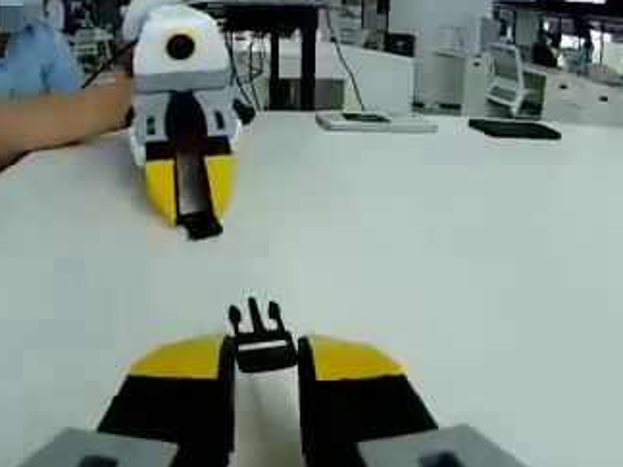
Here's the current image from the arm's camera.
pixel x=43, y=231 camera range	22.2 cm
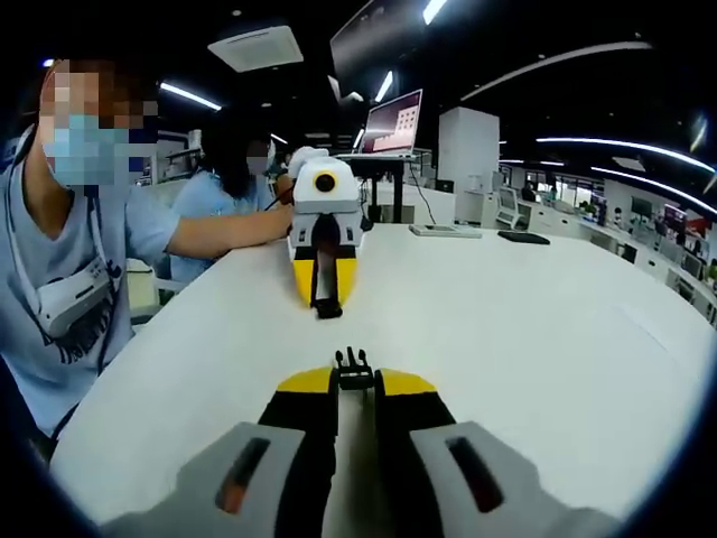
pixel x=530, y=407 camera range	9.6 cm
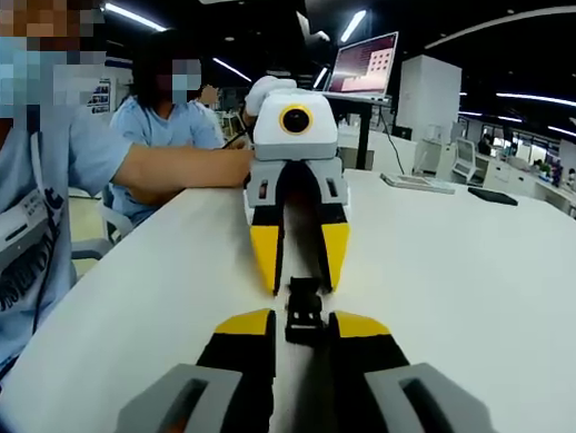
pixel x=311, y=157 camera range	20.8 cm
